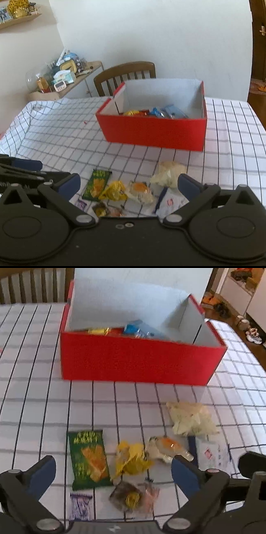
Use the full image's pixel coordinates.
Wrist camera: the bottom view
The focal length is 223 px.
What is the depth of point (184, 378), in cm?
39.8
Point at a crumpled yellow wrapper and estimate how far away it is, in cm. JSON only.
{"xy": [131, 457], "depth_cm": 27.1}
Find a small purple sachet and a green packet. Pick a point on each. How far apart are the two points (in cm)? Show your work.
Small purple sachet: at (81, 506), depth ≈ 26.2 cm
Green packet: at (89, 460), depth ≈ 28.9 cm
Offset across the image ≈ 5.6 cm
Depth offset = 28.9 − 26.2 = 2.7 cm
Distance = √(offset across the image² + depth offset²) = √(5.6² + 2.7²) = 6.2 cm
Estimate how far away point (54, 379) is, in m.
0.383
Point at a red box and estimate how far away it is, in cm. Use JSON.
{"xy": [137, 360], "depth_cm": 35.0}
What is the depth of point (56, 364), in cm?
40.6
